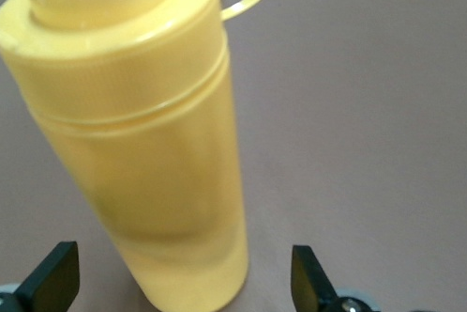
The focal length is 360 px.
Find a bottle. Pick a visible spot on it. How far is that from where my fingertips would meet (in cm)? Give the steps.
Where the fingertips would meet: pixel (188, 253), depth ≈ 16.4 cm
Bottle: pixel (111, 37), depth ≈ 8.0 cm
Forward = object depth - fingertip depth = 8.0 - 16.4 = -8.4 cm
Right of the fingertips ≈ -1.1 cm
Down from the fingertips ≈ -7.8 cm
Straight-line distance = √(forward² + right² + down²) = √((-8.4)² + (-1.1)² + (-7.8)²) = 11.5 cm
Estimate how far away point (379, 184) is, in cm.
23.1
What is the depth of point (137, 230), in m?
0.13
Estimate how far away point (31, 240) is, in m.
0.23
